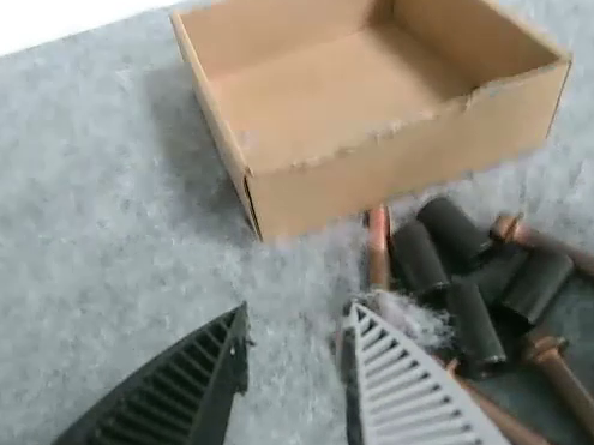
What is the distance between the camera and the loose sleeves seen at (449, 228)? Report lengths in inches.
9.3 in, roughly.

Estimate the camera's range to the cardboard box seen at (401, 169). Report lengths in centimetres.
The camera is 24.7 cm from the cardboard box seen at (401, 169).

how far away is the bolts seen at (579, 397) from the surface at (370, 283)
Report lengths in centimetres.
That's roughly 8.5 cm.

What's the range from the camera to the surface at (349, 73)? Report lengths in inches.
The surface at (349, 73) sits about 13.2 in away.

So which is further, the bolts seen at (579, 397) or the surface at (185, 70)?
The surface at (185, 70) sits farther back.

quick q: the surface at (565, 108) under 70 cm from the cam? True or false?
true

